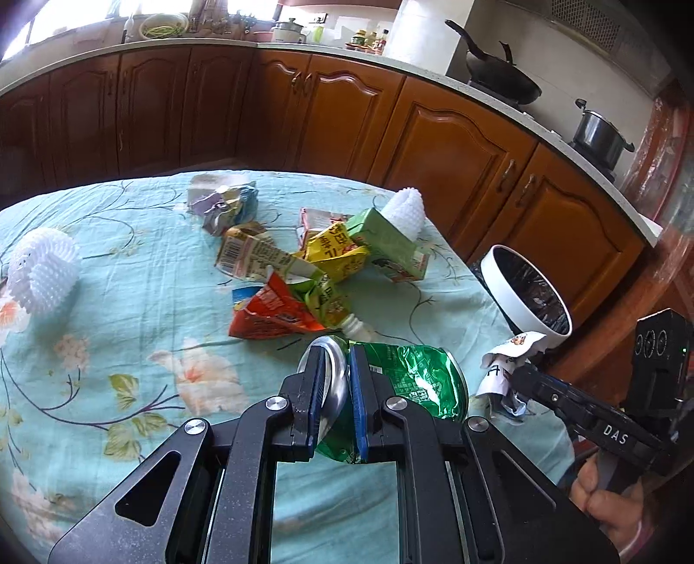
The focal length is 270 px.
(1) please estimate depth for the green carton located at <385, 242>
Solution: 245 mm
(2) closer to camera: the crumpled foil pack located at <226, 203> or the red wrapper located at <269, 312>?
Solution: the red wrapper
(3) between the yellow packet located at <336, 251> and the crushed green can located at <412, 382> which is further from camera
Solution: the yellow packet
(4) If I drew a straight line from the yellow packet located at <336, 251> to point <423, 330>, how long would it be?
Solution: 117 mm
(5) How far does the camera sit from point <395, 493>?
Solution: 137 mm
